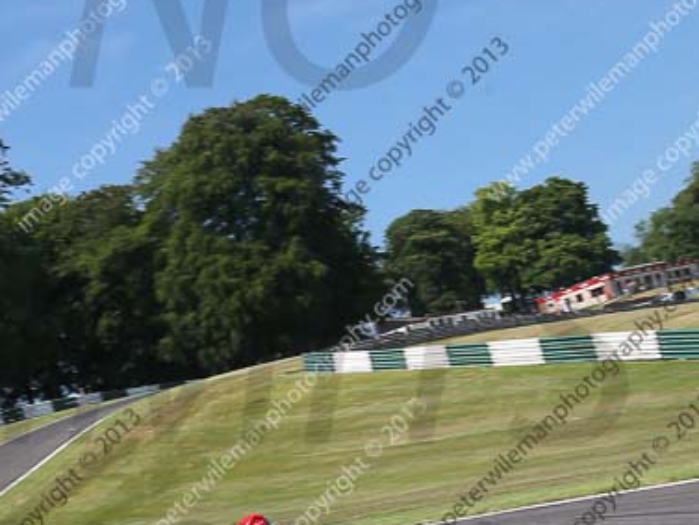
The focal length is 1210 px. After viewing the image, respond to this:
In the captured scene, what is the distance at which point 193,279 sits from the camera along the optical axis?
6773 cm

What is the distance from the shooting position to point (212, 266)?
2619 inches

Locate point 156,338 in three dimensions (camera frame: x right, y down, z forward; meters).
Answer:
(-11.98, 4.72, 74.63)

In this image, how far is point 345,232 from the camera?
2767 inches

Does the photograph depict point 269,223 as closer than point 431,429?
No

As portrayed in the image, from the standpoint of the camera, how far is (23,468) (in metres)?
35.7

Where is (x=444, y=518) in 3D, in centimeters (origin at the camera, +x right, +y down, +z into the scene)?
(137, 373, 1772)

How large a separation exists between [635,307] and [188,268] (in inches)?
1006

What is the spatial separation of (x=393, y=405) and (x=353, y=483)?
37.7 feet

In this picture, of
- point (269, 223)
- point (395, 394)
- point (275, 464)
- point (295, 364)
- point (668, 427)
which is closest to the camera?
point (668, 427)

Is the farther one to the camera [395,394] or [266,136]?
[266,136]

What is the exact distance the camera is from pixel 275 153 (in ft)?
224

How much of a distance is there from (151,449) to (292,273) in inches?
1192

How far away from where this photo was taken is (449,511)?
1889 cm

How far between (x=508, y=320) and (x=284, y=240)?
510 inches

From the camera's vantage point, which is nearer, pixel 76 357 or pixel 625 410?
pixel 625 410

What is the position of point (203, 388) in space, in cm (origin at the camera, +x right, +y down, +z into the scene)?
(-547, 471, 4495)

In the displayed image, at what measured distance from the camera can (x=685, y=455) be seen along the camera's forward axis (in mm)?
21432

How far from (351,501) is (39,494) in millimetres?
11665

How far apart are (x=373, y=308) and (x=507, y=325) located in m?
10.0

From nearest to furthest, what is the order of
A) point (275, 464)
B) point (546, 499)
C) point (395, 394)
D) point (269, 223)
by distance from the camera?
point (546, 499), point (275, 464), point (395, 394), point (269, 223)

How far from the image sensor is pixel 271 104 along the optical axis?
233 feet

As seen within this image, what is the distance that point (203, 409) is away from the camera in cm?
4103
